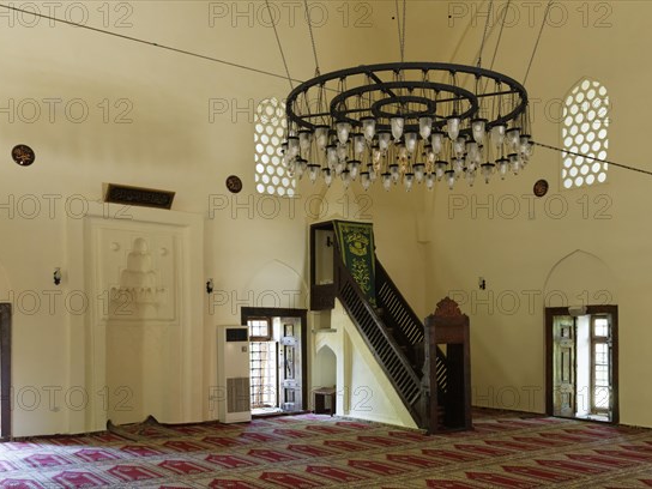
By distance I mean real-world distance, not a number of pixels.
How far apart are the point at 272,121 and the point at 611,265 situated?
4.69m

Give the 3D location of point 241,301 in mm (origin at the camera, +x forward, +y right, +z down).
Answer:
(9648, -1088, 733)

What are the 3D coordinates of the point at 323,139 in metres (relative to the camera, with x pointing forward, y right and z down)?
(5.71, -0.02, -0.80)

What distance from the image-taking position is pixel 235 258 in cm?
962

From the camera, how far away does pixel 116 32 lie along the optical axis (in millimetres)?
8742

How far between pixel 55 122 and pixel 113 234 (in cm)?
137

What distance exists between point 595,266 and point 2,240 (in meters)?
6.82

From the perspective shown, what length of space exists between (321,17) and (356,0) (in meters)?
0.70

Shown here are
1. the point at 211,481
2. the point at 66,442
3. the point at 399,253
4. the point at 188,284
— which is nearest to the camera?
the point at 211,481

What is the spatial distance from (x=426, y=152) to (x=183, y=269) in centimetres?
372

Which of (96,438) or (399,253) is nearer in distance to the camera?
(96,438)

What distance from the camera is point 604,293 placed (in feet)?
29.7

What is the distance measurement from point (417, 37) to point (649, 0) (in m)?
3.49

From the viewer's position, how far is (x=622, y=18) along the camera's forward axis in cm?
891

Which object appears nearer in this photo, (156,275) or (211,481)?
(211,481)

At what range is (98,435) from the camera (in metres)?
8.07

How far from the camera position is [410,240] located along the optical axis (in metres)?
11.5

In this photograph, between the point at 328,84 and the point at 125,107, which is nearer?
the point at 125,107

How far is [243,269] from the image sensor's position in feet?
31.8

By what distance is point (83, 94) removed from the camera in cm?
845

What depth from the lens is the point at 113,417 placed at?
28.5ft

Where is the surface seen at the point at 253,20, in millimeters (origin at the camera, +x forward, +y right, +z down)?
(9953, -963, -2968)

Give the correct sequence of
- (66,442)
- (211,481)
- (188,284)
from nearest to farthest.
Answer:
(211,481)
(66,442)
(188,284)
